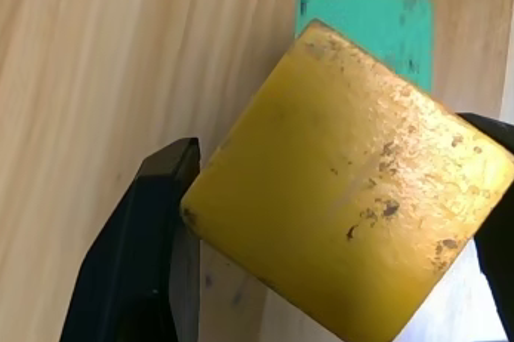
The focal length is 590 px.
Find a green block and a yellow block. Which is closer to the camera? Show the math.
Green block: pixel (390, 24), depth ≈ 17.1 cm
Yellow block: pixel (347, 187), depth ≈ 9.2 cm
Depths: 9.2 < 17.1
Answer: yellow block
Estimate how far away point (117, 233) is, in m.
0.092
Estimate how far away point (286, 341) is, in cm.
23.0
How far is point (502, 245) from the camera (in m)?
0.101
